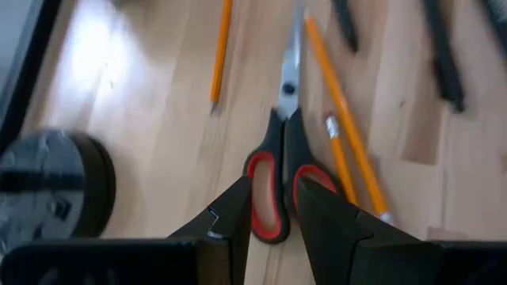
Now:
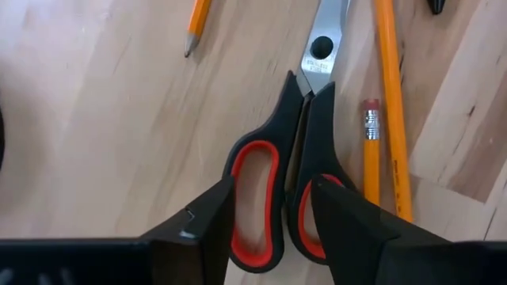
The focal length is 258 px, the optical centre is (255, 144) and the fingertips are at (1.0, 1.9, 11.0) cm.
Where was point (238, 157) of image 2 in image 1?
[248, 166]
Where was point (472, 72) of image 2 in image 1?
[394, 80]
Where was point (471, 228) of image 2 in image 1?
[431, 187]
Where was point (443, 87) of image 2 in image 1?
[377, 94]
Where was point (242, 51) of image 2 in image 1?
[242, 105]
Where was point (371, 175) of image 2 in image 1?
[341, 162]
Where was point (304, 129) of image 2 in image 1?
[287, 142]
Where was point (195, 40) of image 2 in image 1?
[214, 104]
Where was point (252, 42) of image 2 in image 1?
[247, 98]
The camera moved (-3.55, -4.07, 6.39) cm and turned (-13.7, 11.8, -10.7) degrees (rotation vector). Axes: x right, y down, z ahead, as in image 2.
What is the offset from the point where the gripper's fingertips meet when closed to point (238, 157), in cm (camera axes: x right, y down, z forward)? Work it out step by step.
Same point in image 1: (248, 166)
Lens distortion: small
Corrected for the turn = (248, 166) rotated by (13.7, -11.8, 10.7) degrees = (195, 97)
Disparity in y = 97 - 157 = -60 px
Pixels from centre = 97 - 144 = -47 px
Depth = (focal length · move down - pixels from centre · move ahead) / disparity = (258 · (-4.07) - (-47) · 6.39) / (-60) = (-1050.06 - (-300.33)) / (-60) = -749.73 / (-60) = 12.5 cm
Right of the camera = (x - centre x) · depth / focal length = (238 - 255) · 12.5 / 258 = -0.8 cm
Down from the camera = (y - centre y) · depth / focal length = (157 - 144) · 12.5 / 258 = 0.6 cm
Offset = (right, down, depth) - fingertips = (-0.8, 0.6, 12.5) - (1.0, 1.9, 11.0) = (-1.8, -1.3, 1.5) cm
Between the fingers? no
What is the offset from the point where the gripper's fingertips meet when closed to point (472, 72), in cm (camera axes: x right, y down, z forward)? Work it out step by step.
Same point in image 1: (394, 80)
Lens distortion: small
Corrected for the turn = (394, 80) rotated by (13.7, -11.8, 10.7) degrees = (354, 42)
Disparity in x = 354 - 472 = -118 px
Pixels from centre = 354 - 255 = 99 px
Depth = (focal length · move right - pixels from centre · move ahead) / disparity = (258 · (-3.55) - 99 · 6.39) / (-118) = (-915.9 - 632.61) / (-118) = -1548.51 / (-118) = 13.1 cm
Right of the camera ≈ 11.2 cm
Down from the camera ≈ -3.7 cm
Offset = (right, down, depth) - fingertips = (11.2, -3.7, 13.1) - (1.0, 1.9, 11.0) = (10.2, -5.6, 2.1) cm
Between the fingers? no
